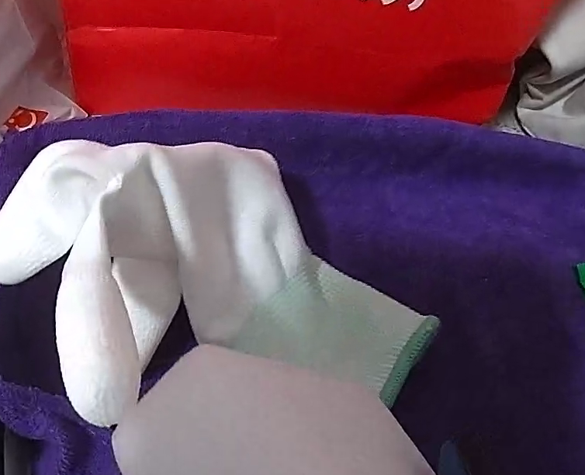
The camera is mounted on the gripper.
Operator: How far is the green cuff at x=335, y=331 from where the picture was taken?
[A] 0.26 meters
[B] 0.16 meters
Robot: B
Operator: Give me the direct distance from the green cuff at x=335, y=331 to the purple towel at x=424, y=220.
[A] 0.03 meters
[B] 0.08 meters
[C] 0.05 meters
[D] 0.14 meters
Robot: B
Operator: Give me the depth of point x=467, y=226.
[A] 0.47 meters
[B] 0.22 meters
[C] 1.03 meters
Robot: B
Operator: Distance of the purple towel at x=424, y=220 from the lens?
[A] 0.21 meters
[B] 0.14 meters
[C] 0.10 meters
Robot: A
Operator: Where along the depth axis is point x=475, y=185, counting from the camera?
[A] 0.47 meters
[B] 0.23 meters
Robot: B
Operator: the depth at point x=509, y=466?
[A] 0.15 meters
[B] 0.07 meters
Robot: A
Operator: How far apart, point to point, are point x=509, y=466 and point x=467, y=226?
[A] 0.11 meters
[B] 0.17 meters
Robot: A
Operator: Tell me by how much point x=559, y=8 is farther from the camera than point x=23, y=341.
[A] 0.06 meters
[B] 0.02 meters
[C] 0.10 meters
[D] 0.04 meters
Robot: C
